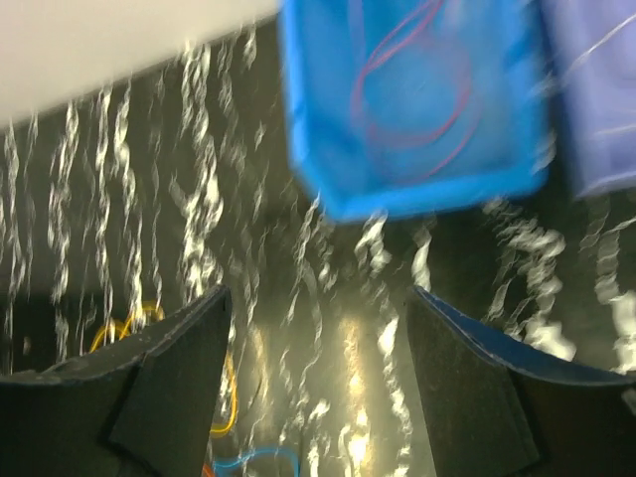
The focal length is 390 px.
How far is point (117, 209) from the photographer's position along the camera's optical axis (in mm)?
508

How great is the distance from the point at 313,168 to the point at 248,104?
19.6 centimetres

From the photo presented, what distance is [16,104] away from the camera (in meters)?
0.565

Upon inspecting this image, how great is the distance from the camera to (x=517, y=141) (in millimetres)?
239

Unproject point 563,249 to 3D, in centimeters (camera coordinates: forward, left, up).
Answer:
(29.1, -18.3, -0.5)

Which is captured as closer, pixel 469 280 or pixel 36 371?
pixel 469 280

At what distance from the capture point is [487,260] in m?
0.314

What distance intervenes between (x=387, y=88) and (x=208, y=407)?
0.314m

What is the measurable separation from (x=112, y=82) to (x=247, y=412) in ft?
1.514

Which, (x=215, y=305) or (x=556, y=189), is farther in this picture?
(x=556, y=189)

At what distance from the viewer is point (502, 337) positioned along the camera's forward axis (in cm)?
9.4

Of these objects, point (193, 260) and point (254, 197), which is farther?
point (193, 260)

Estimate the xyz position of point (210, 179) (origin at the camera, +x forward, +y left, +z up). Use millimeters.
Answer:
(443, 127, 72)

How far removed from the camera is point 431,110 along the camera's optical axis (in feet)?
1.091

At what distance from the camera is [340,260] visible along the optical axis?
0.370 m

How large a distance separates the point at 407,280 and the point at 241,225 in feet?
0.615

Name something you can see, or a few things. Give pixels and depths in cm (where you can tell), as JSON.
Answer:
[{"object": "dark red cable", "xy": [407, 88]}, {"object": "blue bin", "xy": [417, 194], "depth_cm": 28.3}]

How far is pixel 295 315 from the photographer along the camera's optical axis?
0.388 meters
